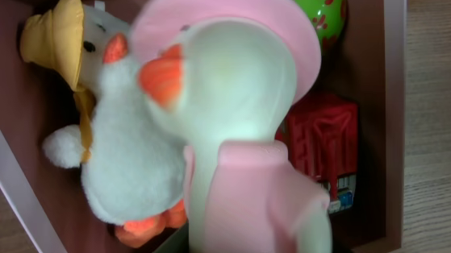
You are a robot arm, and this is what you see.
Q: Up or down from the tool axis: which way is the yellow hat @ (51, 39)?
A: Up.
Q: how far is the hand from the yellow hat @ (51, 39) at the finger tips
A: 137 mm.
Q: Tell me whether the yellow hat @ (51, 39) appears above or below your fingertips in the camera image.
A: Above.
